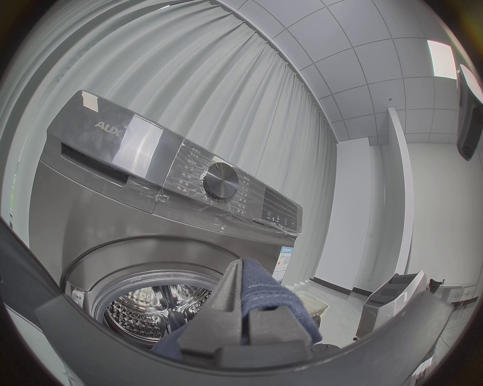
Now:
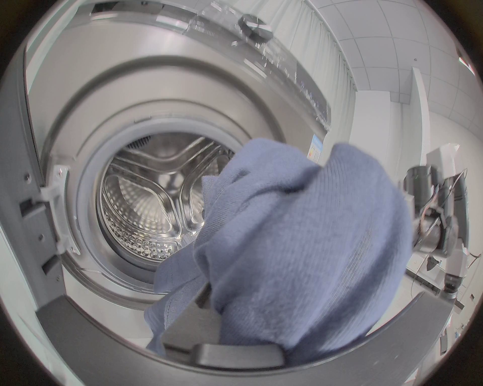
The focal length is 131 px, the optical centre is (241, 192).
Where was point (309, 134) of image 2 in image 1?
[277, 248]
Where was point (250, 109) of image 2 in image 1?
[218, 255]
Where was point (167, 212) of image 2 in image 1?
[156, 292]
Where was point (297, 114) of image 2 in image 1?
[263, 241]
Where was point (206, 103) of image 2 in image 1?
[181, 260]
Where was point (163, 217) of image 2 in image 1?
[152, 295]
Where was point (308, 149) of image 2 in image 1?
[276, 260]
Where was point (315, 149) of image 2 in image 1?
[285, 255]
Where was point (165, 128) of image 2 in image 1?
[152, 283]
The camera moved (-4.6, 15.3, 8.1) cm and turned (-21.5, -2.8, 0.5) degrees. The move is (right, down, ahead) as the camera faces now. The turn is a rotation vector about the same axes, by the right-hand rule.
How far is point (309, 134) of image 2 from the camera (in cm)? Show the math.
Same point in image 1: (277, 248)
Lens distortion: too large to triangulate
Estimated depth ~ 26.1 cm
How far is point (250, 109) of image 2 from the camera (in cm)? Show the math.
Same point in image 1: (218, 255)
Lens distortion: too large to triangulate
Estimated depth ~ 18.1 cm
